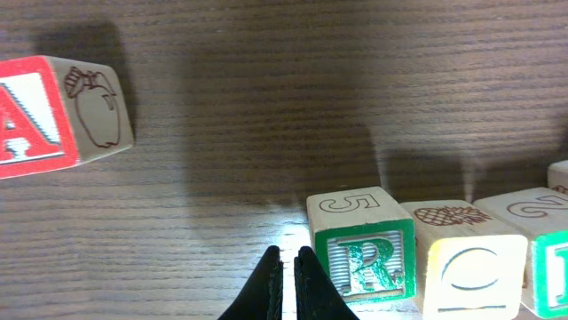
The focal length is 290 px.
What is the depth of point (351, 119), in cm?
10.8
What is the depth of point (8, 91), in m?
0.075
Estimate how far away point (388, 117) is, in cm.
10.8
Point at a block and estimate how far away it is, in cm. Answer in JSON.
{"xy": [64, 116], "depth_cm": 7.7}
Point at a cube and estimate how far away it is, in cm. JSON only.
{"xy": [470, 247], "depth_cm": 8.6}
